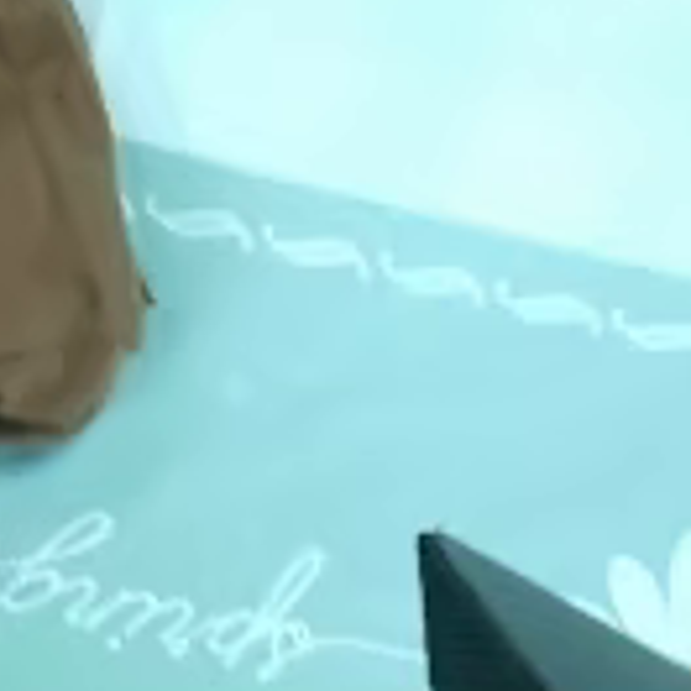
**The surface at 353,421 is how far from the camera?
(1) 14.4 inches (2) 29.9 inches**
(1)

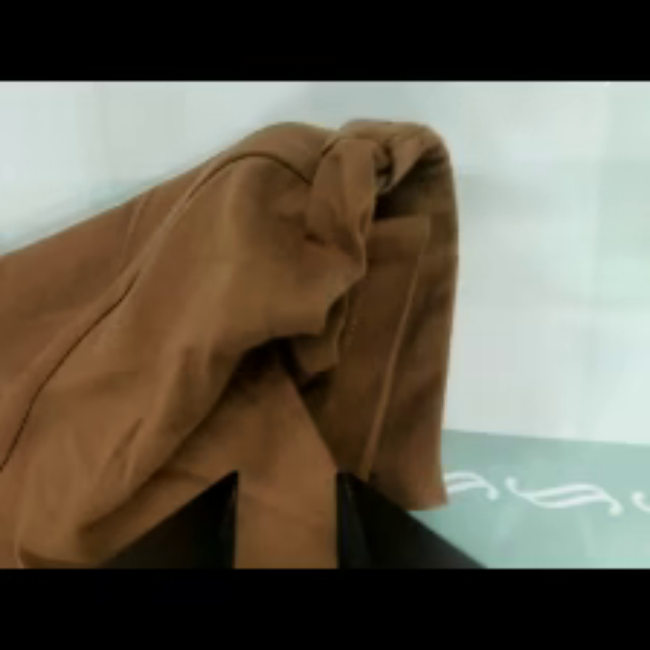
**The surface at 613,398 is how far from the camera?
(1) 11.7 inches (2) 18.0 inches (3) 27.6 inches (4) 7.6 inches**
(4)

